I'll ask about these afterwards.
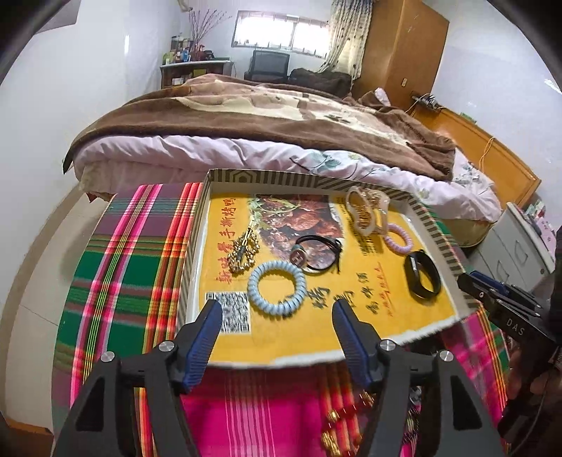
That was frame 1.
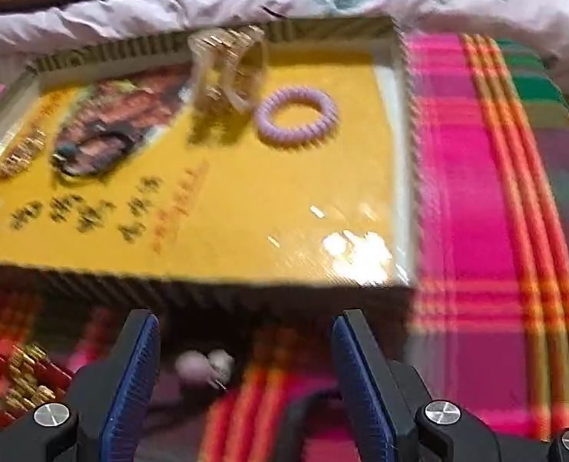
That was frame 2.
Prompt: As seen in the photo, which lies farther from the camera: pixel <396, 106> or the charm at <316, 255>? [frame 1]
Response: pixel <396, 106>

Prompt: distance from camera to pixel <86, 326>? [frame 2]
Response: The camera is 22.0 cm from pixel <86, 326>.

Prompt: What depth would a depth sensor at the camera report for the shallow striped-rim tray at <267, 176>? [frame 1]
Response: Roughly 27.7 cm.

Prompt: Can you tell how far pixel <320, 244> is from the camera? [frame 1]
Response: Somewhere near 24.1 cm.

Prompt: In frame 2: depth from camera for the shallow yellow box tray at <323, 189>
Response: Its depth is about 25.4 cm.

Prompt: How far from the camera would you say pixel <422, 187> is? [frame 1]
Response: Somewhere near 60.5 cm.

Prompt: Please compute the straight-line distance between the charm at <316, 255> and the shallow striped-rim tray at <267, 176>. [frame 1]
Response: 12.7 cm

